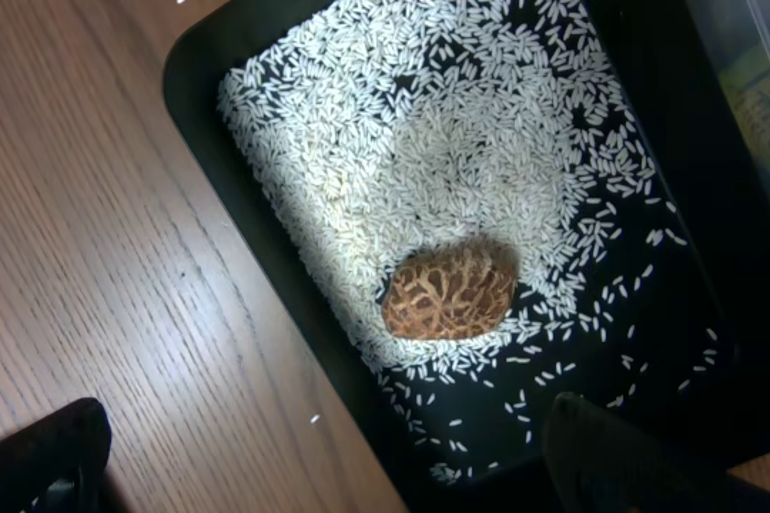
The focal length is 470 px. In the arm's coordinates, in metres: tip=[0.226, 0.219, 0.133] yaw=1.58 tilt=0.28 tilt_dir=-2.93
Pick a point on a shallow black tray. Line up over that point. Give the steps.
Shallow black tray: pixel (720, 419)
Spot straight below the gripper: (341, 275)
Offset right in the image ≈ 0.186 m
Offset up in the image ≈ -0.066 m
Image right, in the arm's axes = (cos(yaw), sin(yaw)) = (cos(1.58), sin(1.58)) = (-0.009, 1.000)
Image up, in the arm's axes = (-sin(yaw), cos(yaw)) = (-1.000, -0.009)
Move = offset right × image right + offset up × image up = 0.186 × (-0.009, 1.000) + (-0.066) × (-1.000, -0.009) = (0.064, 0.187) m
New position = tip + move = (0.226, 0.219) + (0.064, 0.187) = (0.290, 0.406) m
Length of the move = √(0.064² + 0.187²) = 0.198 m
Lined up already (within 0.02 m)? 0.198 ≥ 0.02, so no
